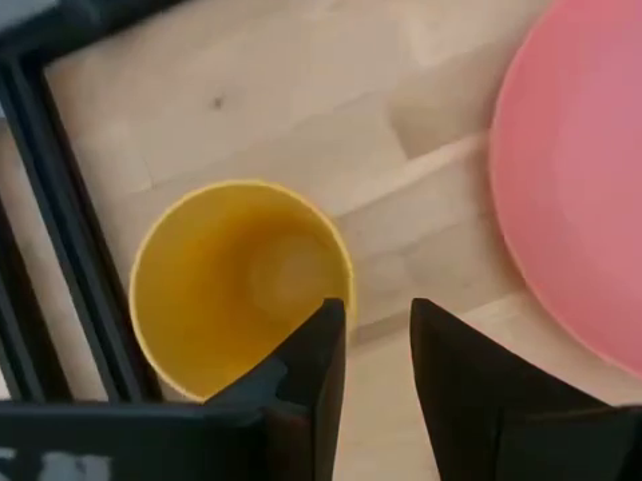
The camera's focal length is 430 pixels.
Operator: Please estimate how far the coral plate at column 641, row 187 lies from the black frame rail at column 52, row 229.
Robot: About 0.326 meters.
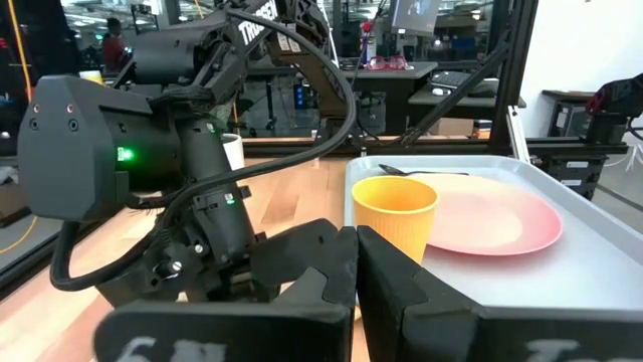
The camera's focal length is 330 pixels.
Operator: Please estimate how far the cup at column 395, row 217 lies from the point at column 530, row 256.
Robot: About 0.223 meters.
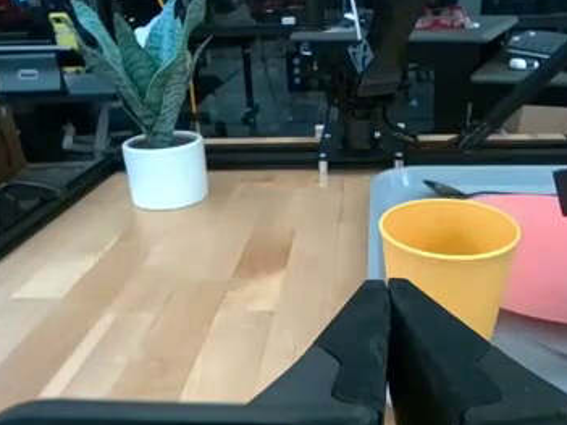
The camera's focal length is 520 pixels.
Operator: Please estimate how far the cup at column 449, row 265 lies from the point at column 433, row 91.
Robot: About 0.904 meters.
